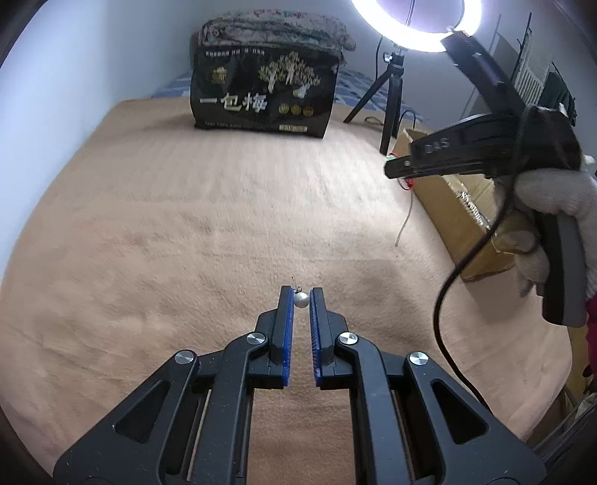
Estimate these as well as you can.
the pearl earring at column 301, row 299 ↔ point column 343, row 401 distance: 93mm
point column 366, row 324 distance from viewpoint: 173mm
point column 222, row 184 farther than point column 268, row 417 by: 132mm
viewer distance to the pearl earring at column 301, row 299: 117mm
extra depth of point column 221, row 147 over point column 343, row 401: 171mm
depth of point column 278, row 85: 306mm
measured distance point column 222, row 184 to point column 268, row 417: 235mm
